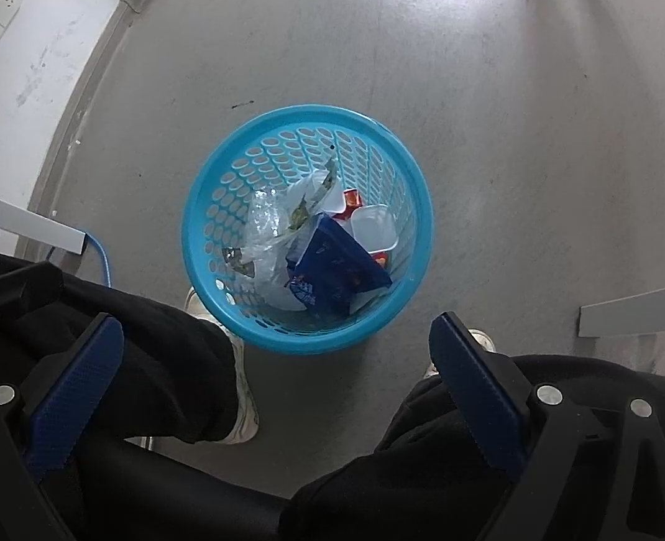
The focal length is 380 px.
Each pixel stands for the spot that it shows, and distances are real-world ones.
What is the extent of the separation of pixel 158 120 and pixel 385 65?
1.659 feet

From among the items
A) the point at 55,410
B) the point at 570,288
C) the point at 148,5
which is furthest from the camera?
the point at 148,5

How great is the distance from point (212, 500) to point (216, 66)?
2.704 feet

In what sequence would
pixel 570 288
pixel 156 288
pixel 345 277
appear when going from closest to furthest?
pixel 345 277, pixel 570 288, pixel 156 288

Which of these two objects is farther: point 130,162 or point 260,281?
point 130,162

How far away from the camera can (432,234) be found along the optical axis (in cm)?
36.7

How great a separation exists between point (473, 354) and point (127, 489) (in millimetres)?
227

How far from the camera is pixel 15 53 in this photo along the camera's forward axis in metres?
0.506

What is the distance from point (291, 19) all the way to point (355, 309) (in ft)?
2.197

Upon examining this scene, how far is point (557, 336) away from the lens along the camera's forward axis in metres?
0.555

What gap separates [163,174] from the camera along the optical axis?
70.9cm

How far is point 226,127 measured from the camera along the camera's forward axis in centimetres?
70.5

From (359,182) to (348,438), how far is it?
0.399 m

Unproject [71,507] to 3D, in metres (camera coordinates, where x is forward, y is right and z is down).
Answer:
(0.161, -0.148, 0.156)

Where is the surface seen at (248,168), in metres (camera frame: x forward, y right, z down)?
(0.461, -0.105, -0.128)

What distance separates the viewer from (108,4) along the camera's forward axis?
2.353ft

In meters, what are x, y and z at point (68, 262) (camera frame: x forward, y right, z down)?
(0.707, -0.583, 0.001)

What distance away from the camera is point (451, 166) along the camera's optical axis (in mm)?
628

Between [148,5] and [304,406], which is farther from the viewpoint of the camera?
[148,5]

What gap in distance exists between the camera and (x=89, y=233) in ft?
2.338

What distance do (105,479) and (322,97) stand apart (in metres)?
0.698

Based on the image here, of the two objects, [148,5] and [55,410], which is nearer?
[55,410]

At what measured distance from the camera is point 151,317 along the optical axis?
0.373 m
